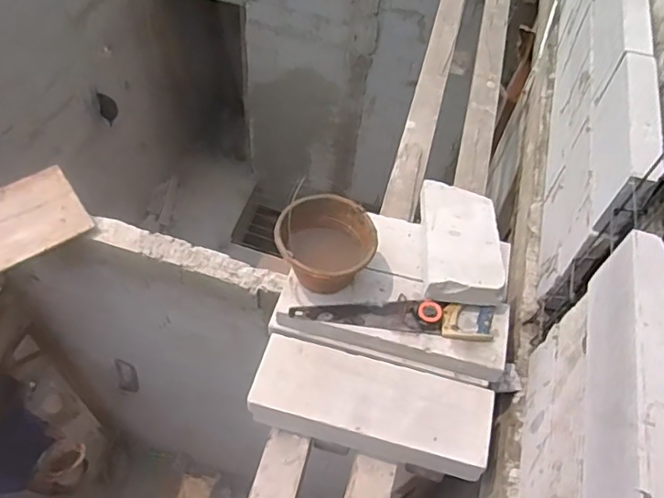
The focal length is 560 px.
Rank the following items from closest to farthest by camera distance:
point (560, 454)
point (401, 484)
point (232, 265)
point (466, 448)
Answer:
point (560, 454), point (466, 448), point (232, 265), point (401, 484)

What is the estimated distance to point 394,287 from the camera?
5.145 feet

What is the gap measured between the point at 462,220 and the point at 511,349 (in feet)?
1.445

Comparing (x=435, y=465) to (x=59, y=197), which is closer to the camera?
(x=435, y=465)

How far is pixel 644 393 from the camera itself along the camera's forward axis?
36.36 inches

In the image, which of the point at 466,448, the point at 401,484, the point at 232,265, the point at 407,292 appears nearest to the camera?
the point at 466,448

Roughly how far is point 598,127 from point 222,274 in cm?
125.5

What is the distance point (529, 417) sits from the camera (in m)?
1.473

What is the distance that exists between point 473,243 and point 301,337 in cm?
54.1

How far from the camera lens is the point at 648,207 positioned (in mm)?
1238

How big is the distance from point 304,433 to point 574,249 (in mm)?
870

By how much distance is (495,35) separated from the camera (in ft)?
8.824

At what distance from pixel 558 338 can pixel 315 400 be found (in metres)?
0.644

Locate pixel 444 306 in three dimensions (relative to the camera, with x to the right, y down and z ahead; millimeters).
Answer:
(301, 153, 1491)

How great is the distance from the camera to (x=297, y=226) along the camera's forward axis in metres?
1.507

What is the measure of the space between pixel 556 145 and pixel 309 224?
1.020 metres

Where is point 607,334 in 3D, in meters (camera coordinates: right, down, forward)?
(0.543, 0.169, 1.101)

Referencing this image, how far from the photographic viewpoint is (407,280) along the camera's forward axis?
1600mm

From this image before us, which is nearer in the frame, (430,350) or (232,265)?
(430,350)

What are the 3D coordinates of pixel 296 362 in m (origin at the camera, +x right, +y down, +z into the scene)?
(-0.094, 0.300, 1.487)

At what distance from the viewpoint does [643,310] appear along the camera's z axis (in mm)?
1011

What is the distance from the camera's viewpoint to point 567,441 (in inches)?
45.56

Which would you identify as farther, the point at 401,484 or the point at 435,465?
the point at 401,484
